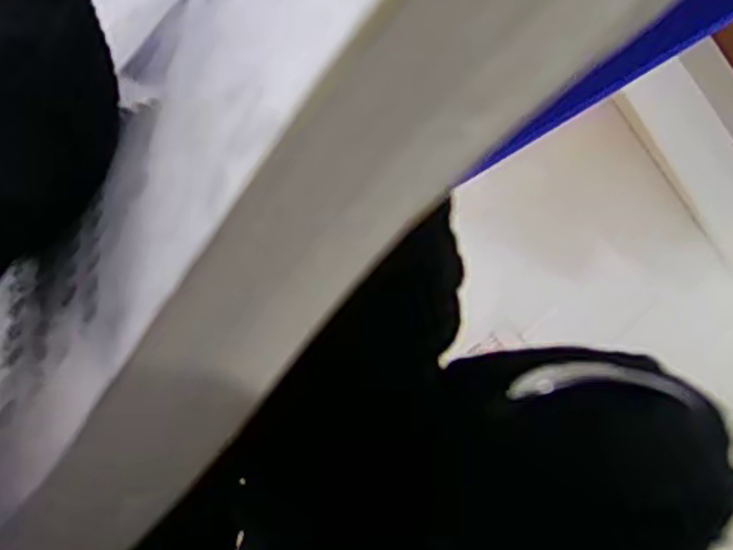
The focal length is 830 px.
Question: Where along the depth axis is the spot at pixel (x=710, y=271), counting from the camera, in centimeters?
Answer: Roughly 61.2cm.

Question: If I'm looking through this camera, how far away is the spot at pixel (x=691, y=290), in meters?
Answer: Roughly 0.611m.

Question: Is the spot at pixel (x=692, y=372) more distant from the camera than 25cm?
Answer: Yep.

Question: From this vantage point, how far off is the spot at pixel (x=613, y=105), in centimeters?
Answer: Roughly 58.2cm.

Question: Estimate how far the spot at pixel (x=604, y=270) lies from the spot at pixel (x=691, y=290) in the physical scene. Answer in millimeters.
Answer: Roughly 60mm.

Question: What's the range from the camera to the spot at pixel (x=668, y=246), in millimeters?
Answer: Roughly 603mm.

